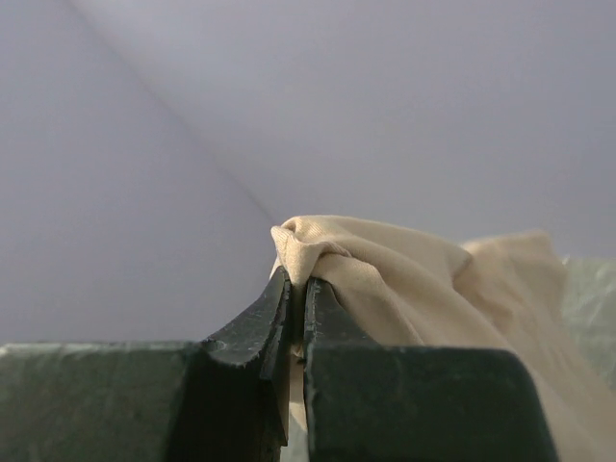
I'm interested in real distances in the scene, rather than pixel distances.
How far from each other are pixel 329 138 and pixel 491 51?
300 mm

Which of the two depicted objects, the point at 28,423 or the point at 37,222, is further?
the point at 37,222

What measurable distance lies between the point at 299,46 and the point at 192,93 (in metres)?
0.288

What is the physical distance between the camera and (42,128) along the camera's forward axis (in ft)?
2.125

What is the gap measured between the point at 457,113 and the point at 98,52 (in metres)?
0.660

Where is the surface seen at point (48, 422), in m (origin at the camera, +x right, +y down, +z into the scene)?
(-0.021, 0.015, 0.030)

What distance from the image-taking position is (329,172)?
75.4 cm

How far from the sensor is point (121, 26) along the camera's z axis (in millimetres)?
660

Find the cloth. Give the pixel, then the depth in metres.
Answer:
(386, 260), 0.151 metres

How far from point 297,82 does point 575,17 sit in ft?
1.196

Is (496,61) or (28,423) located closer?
(28,423)

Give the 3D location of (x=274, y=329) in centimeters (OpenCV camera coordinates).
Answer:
(-0.9, 2.3, 8.6)

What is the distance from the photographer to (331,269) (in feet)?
0.428

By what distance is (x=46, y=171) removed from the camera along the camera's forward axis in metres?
0.655

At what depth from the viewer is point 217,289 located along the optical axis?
36.07 inches

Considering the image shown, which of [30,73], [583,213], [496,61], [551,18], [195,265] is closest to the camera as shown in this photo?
[551,18]

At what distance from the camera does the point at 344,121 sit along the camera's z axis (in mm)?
627

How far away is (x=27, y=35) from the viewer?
62.5 cm
